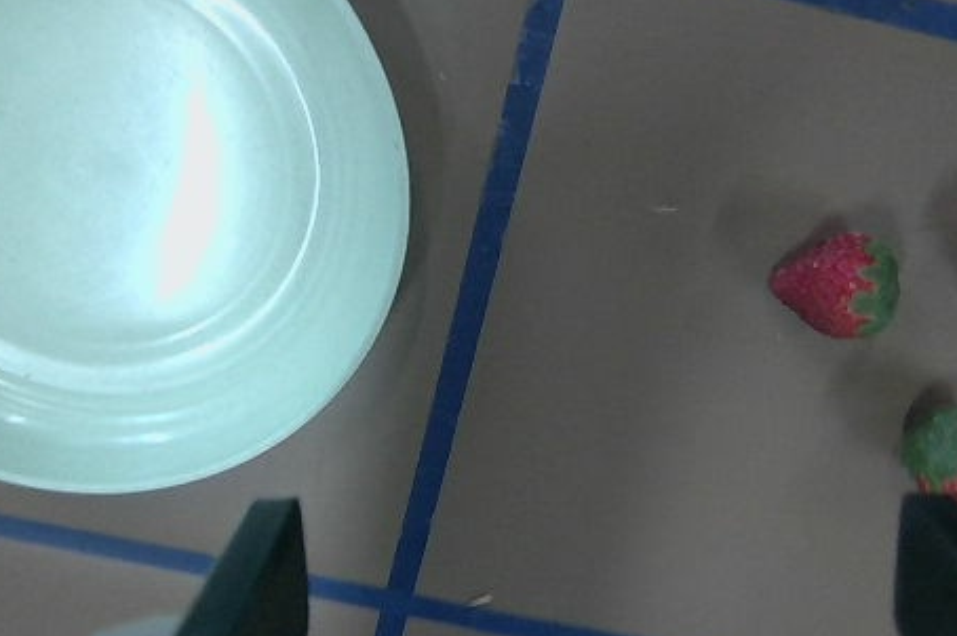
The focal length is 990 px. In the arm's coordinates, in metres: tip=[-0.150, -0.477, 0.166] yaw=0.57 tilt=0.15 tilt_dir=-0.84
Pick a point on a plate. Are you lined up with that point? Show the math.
Plate: pixel (123, 161)
Spot straight below the gripper: (562, 228)
Offset right in the picture: about -0.129 m
Offset up in the picture: about 0.025 m
Picture right, in the arm's axes = (cos(yaw), sin(yaw)) = (cos(0.57), sin(0.57)) = (0.842, 0.540)
Picture up, in the arm's axes = (-sin(yaw), cos(yaw)) = (-0.540, 0.842)
Move = offset right * picture right + offset up * picture up = -0.129 * (0.842, 0.540) + 0.025 * (-0.540, 0.842) = (-0.122, -0.049) m
Goal = tip + move = (-0.150, -0.477) + (-0.122, -0.049) = (-0.272, -0.526) m
Length of the move = sqrt((-0.122)^2 + (-0.049)^2) = 0.131 m
Lined up (within 0.02 m)? 0.131 >= 0.02, so no
